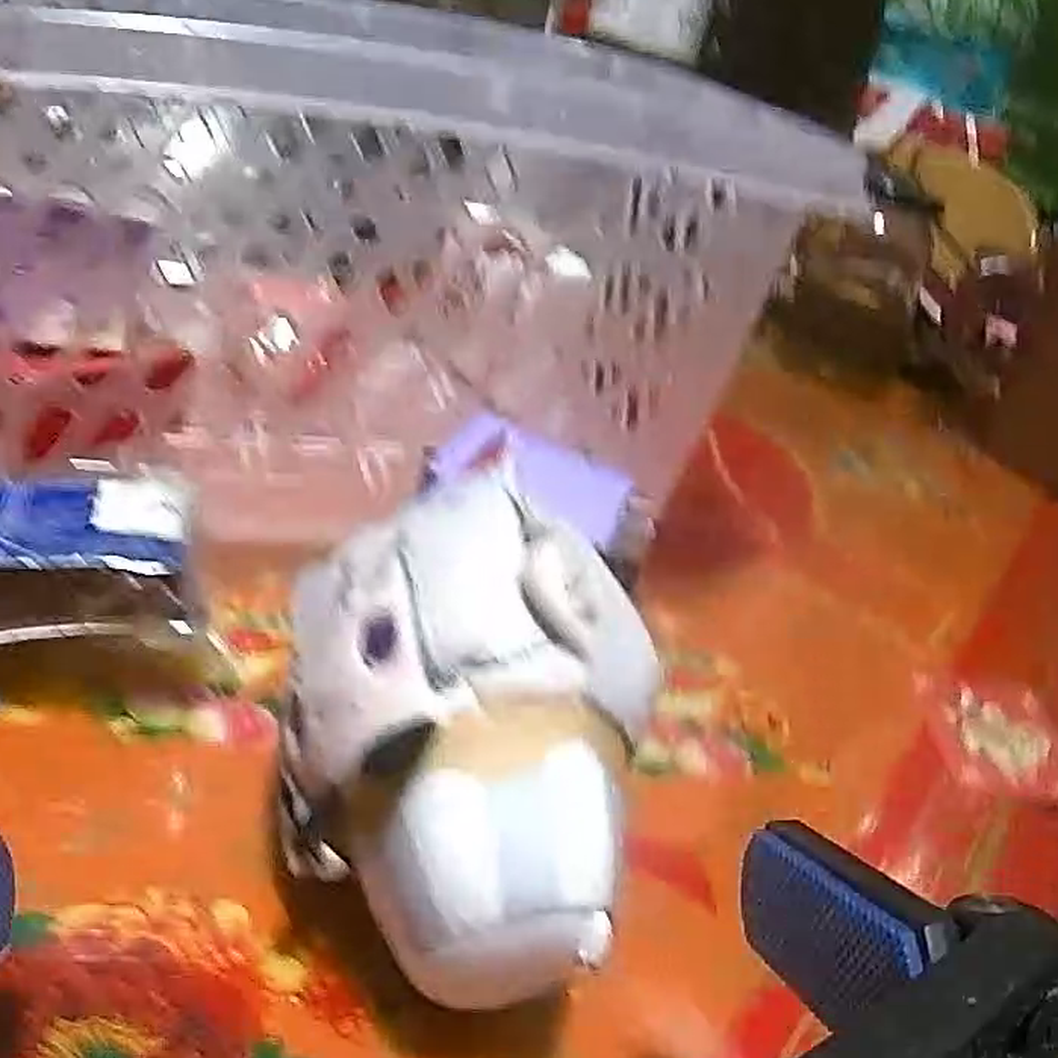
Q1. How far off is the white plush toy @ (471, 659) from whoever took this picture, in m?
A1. 0.162 m or so.

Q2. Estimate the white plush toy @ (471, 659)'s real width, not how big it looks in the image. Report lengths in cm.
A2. Just about 5.4 cm.

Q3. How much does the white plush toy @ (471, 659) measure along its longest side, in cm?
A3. About 8.4 cm, I think.

